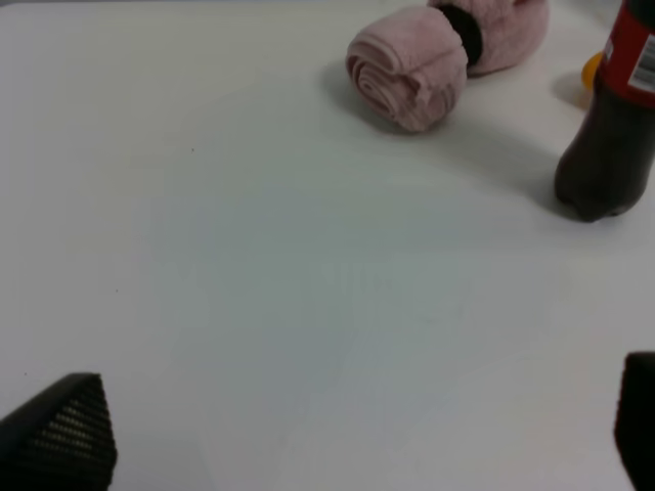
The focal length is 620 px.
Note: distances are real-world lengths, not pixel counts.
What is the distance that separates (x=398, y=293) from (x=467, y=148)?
15.5 centimetres

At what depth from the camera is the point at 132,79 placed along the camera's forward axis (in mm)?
564

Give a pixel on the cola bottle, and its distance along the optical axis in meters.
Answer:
(611, 134), 0.399 meters

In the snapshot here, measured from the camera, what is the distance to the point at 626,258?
437mm

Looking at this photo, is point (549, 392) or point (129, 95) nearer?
point (549, 392)

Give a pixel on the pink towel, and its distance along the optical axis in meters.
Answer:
(409, 61), 0.459 meters

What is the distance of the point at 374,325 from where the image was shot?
1.324 feet

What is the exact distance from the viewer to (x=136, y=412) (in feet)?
1.212

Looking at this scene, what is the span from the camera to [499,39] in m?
0.508

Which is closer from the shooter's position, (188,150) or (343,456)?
(343,456)

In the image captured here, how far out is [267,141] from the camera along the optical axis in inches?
20.19

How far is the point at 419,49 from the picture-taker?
461 millimetres

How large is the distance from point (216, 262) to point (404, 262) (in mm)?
132

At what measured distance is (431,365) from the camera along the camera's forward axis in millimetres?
386

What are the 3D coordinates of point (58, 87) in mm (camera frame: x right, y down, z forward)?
(-237, -137, 558)

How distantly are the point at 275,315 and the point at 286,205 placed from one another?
9.7cm

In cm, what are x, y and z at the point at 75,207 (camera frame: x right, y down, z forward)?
(-18.8, -2.6, 47.1)

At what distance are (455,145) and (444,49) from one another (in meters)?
0.078
